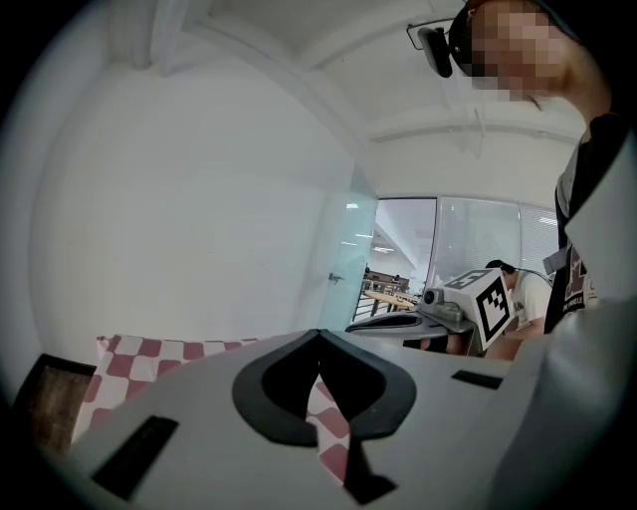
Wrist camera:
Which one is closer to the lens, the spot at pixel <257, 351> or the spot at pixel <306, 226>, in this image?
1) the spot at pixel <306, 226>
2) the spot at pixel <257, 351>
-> 2
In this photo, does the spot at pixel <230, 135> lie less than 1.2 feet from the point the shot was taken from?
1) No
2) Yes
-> 1
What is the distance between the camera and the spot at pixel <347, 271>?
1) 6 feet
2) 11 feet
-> 1
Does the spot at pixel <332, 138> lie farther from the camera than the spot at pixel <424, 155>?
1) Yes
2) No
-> 2
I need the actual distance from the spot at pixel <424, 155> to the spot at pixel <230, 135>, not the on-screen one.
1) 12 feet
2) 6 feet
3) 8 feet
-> 3
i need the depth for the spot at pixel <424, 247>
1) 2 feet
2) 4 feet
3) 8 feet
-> 3
